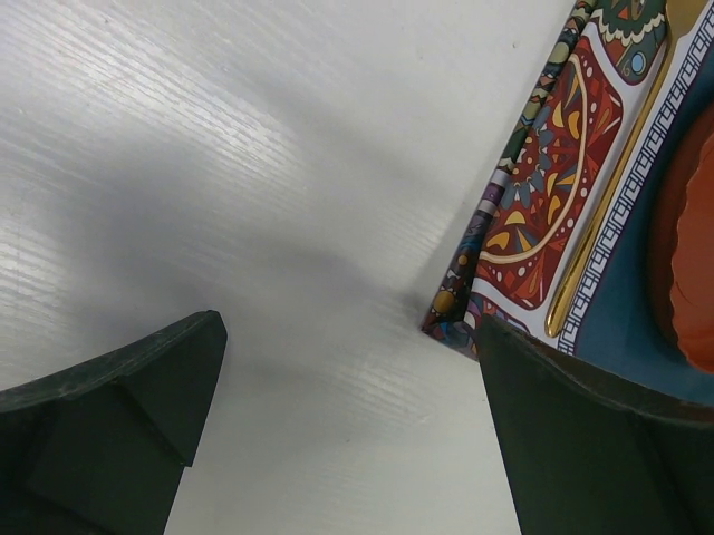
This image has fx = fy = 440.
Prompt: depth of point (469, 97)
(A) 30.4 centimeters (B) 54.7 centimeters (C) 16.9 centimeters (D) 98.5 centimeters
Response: C

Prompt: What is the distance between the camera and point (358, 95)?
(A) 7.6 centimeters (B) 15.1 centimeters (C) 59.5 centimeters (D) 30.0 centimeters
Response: B

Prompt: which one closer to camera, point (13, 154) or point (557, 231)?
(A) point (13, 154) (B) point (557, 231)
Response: A

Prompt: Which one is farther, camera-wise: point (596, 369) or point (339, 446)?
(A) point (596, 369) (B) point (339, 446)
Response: B

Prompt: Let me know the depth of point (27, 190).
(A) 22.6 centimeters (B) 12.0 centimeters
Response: B

